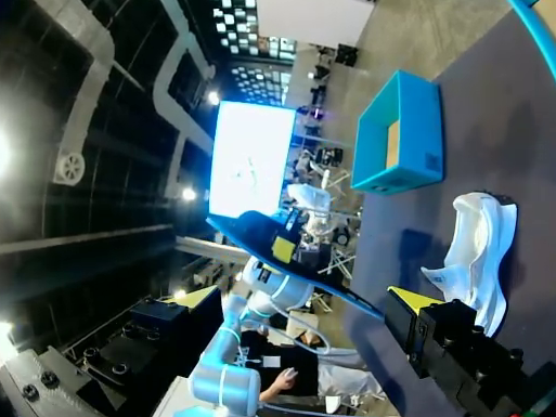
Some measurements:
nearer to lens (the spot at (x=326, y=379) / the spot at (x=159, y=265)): the spot at (x=326, y=379)
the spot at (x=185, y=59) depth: 15.6 feet
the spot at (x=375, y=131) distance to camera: 2.7 feet
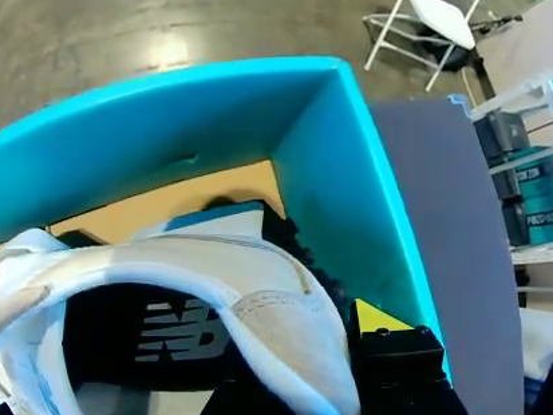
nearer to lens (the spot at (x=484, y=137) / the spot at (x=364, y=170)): the spot at (x=364, y=170)
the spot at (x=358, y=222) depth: 0.4 feet
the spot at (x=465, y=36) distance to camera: 3.1 feet
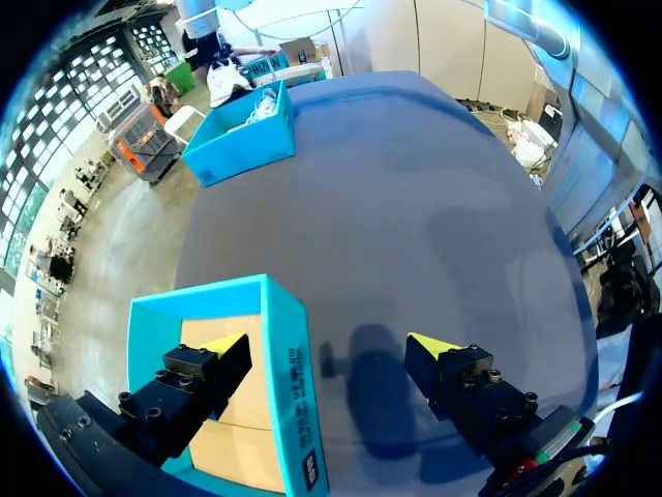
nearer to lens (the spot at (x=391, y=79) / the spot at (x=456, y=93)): the spot at (x=391, y=79)
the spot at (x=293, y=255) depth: 1.3 feet
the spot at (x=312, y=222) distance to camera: 1.4 feet
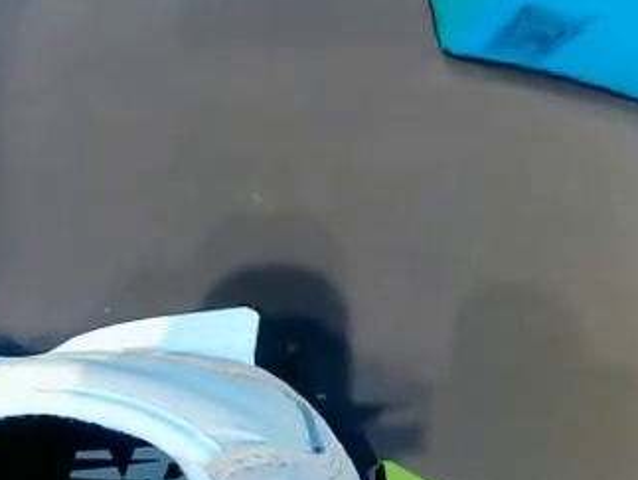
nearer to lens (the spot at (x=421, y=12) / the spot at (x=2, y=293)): the spot at (x=2, y=293)
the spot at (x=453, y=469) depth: 0.6 feet
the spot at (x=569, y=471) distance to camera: 0.6 feet
